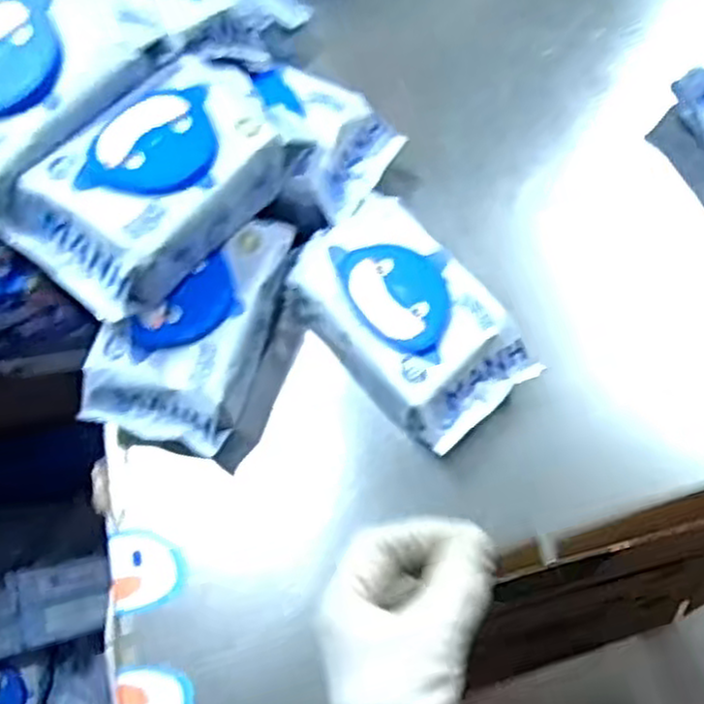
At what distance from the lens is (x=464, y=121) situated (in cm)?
75.1

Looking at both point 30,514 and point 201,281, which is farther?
point 30,514

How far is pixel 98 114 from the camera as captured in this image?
56.7 cm

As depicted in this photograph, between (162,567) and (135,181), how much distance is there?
0.952 feet

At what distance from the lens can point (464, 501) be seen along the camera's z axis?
616mm

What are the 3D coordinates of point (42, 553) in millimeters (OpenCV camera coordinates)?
(-473, 311, 1181)

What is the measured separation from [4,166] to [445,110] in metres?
0.406

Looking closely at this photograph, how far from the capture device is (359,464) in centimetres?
62.6

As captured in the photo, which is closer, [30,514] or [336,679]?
[336,679]

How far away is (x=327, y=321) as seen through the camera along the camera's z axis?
0.604m

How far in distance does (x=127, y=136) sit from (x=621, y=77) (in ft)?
1.452

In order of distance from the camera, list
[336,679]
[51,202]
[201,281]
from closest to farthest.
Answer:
1. [336,679]
2. [51,202]
3. [201,281]

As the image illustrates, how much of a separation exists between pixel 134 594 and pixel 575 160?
527mm

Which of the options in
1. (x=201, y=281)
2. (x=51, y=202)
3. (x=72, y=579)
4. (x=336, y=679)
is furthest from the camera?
(x=72, y=579)

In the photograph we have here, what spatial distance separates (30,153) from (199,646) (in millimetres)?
375

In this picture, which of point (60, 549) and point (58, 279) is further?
point (60, 549)

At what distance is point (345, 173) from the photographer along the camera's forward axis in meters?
0.663

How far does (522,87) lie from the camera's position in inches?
29.84

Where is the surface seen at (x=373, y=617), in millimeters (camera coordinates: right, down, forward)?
(11, 130, 364)

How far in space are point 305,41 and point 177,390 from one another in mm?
405

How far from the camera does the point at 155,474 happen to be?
62.5 centimetres

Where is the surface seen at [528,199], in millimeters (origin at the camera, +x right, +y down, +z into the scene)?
(158, -134, 694)

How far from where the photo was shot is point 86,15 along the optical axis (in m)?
0.578
